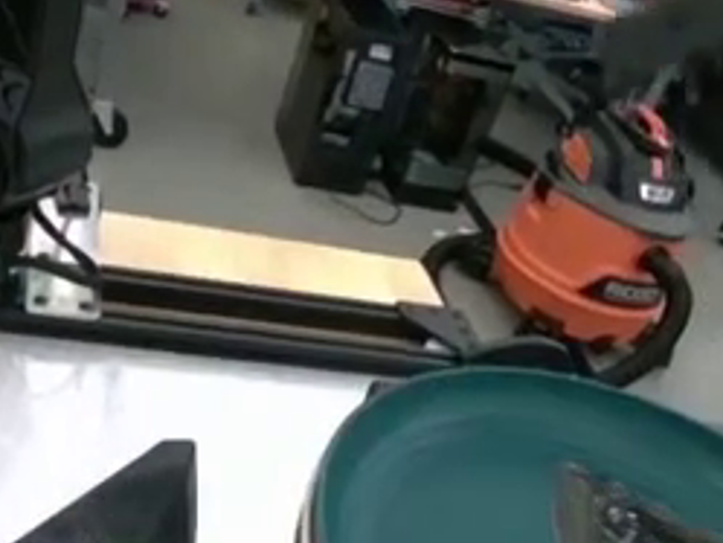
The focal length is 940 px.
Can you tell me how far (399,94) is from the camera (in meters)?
2.842

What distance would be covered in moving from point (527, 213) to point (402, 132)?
0.591 metres

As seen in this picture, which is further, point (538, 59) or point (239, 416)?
point (538, 59)

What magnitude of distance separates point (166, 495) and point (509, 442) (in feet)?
0.907

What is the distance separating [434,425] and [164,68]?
317.5cm

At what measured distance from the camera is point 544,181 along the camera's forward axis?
2470 millimetres

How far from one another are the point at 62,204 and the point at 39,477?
0.880ft

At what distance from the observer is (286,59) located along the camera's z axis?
12.412 ft

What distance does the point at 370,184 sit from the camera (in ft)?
9.899

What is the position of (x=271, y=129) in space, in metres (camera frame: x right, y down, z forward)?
(-0.310, -0.473, 3.159)

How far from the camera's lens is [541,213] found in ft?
8.074

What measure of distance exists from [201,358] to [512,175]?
9.404 feet

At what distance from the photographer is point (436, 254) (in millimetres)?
2709

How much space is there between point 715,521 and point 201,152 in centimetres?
260.7

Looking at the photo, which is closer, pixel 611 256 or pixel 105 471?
pixel 105 471

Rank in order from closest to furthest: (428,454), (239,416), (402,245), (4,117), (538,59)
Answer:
(428,454) → (4,117) → (239,416) → (402,245) → (538,59)

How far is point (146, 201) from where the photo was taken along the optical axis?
2503mm

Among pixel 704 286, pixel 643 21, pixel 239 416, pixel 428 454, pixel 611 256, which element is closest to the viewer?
pixel 643 21

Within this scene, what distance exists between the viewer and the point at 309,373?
665 millimetres

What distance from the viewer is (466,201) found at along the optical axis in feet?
10.169

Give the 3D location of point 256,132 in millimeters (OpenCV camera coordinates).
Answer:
(-352, -455, 3102)

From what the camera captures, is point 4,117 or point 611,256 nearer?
point 4,117

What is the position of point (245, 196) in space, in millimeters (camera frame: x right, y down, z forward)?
(-340, -215, 2699)
